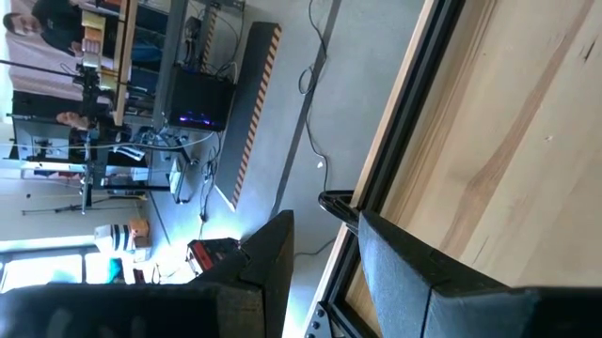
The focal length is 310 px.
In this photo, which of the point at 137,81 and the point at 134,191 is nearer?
the point at 137,81

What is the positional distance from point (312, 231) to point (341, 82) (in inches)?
33.73

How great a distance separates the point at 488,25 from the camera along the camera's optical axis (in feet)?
0.871

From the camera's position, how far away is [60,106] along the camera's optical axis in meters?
2.733

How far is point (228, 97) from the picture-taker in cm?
271.8

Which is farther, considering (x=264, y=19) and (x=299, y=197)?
(x=264, y=19)

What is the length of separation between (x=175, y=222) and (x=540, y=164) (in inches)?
162.92

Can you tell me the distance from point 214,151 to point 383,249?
304.0 cm

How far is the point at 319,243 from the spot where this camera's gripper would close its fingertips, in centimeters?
166.4

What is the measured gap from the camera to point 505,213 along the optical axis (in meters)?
0.248

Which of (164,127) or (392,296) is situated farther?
(164,127)

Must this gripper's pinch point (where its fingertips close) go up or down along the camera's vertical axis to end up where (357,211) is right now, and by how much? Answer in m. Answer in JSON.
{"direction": "down", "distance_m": 0.027}

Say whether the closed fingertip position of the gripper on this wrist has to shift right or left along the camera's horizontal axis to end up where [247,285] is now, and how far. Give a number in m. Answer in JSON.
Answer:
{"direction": "left", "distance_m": 0.021}

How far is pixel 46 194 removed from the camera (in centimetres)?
414.8

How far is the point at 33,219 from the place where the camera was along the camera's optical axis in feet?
13.296

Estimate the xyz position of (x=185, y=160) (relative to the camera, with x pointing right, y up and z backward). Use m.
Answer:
(-1.340, 0.134, -3.477)

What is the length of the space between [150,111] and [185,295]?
3.152 m

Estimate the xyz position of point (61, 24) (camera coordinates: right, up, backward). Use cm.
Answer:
(-203.3, 124.0, -253.8)

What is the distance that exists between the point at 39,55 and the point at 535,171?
3.509m

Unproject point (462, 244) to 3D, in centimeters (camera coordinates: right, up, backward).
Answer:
(14.4, -6.6, -27.3)

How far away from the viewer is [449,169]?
287mm

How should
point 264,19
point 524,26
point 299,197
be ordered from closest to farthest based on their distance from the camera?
point 524,26 → point 299,197 → point 264,19

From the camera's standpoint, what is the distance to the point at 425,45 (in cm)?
29.5

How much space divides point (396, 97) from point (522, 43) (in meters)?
0.112

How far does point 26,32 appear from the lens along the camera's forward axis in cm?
248.7

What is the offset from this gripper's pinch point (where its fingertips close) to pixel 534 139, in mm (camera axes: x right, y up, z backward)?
(170, 44, -125)

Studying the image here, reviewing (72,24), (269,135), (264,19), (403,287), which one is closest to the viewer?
(403,287)
